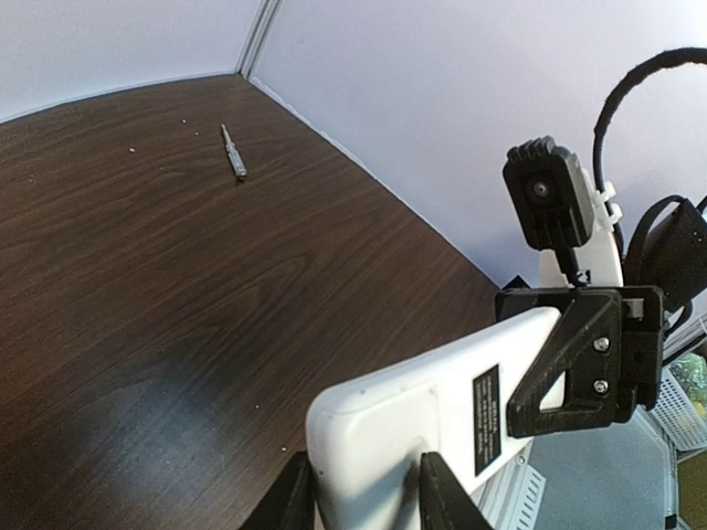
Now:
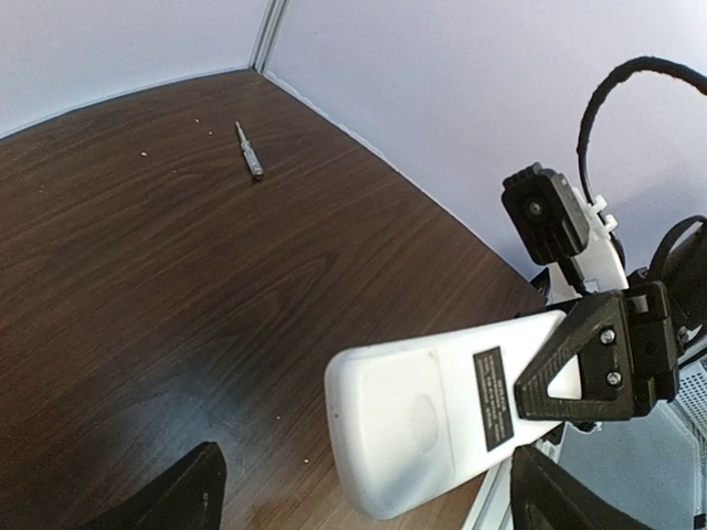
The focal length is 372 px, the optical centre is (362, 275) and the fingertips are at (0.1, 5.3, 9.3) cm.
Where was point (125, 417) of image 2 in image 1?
[108, 401]
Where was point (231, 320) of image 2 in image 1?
[213, 312]
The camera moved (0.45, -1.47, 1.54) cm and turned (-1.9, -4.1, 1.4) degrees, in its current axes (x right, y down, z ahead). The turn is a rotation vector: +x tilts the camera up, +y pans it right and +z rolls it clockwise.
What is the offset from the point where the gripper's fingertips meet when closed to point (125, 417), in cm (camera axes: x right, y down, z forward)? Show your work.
Same point in image 1: (108, 401)
Lens distortion: too large to triangulate
Estimated depth ≈ 23.1 cm
Right of the camera ≈ -18.2 cm
Down from the camera ≈ 10.9 cm
From the fingertips = (right, down, depth) - fingertips = (-18.2, 10.9, 23.1) - (0.1, 5.3, 9.3) = (-18.3, 5.6, 13.8) cm
Between the fingers? no
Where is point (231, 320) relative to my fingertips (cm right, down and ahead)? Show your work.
Same point in image 1: (213, 312)
Lens distortion: small
Without the rotation = (213, 312) rotated by (1.9, 4.1, -1.4) degrees = (244, 302)
Shift in y = 302 - 320 = -18 px
Pixels from centre = 302 - 275 = 27 px
Depth = (focal length × move down - pixels from centre × move ahead) / shift = (372 × (-1.47) - 27 × 1.54) / (-18) = (-546.84 - 41.58) / (-18) = -588.42 / (-18) = 32.7 cm
Right of the camera ≈ -12.1 cm
Down from the camera ≈ 4.1 cm
From the fingertips = (right, down, depth) - fingertips = (-12.1, 4.1, 32.7) - (0.1, 5.3, 9.3) = (-12.2, -1.2, 23.4) cm
Between the fingers? no
